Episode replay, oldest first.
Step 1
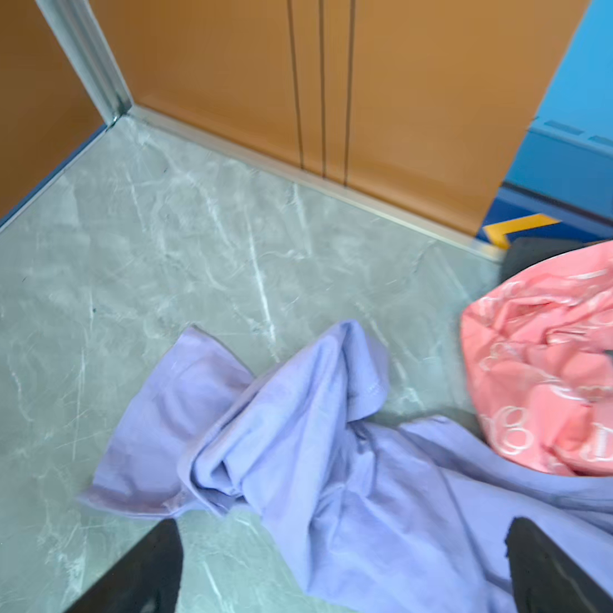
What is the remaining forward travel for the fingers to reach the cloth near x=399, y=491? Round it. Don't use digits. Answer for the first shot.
Sixteen centimetres.
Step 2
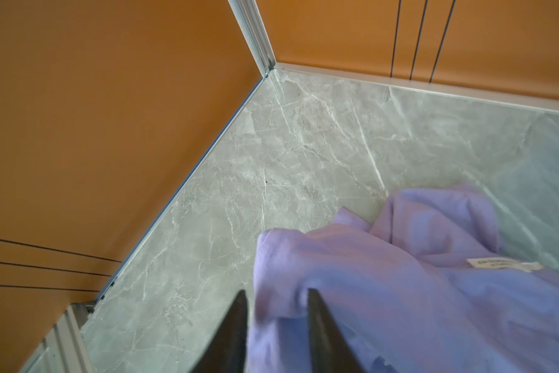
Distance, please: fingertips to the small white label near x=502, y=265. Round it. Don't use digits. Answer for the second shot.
Twenty-three centimetres.
